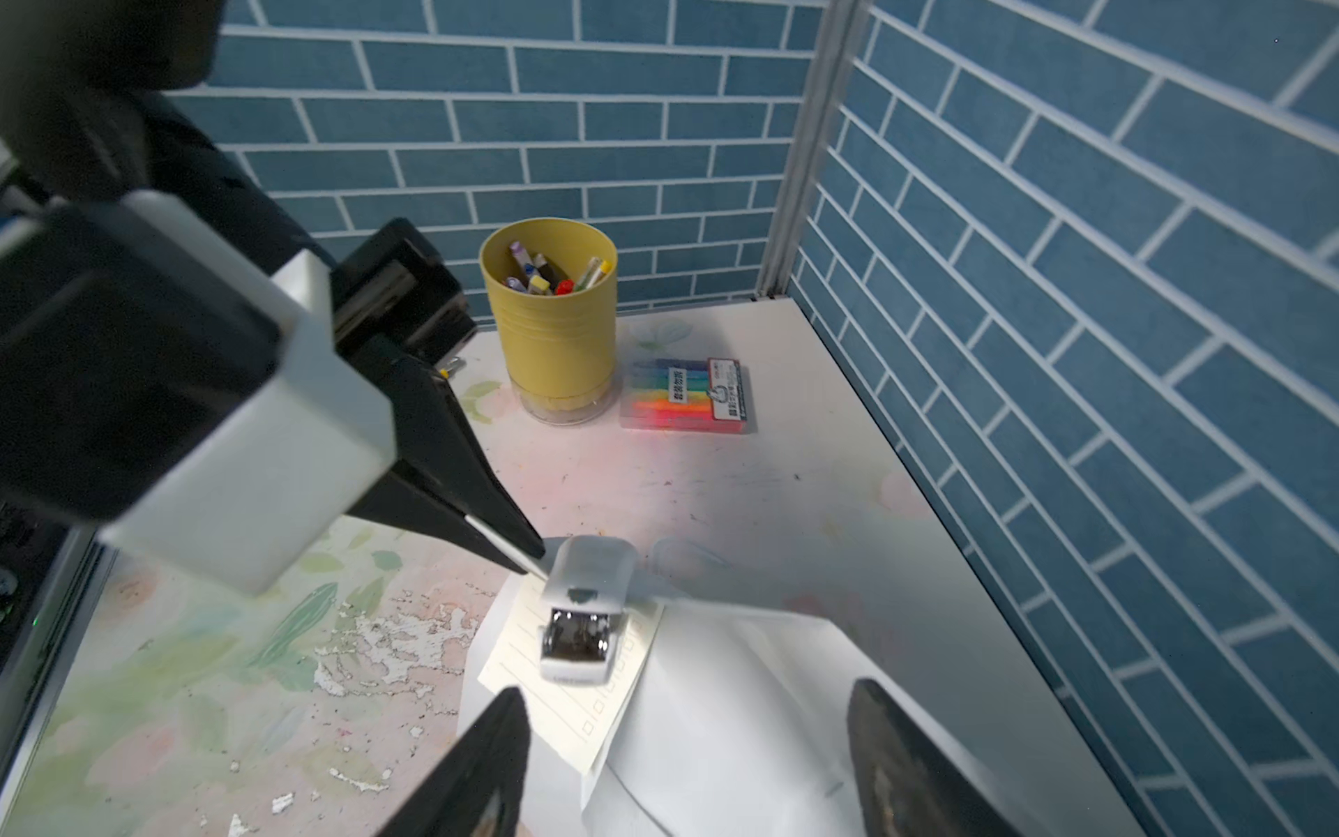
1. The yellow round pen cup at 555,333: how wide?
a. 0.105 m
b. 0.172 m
a
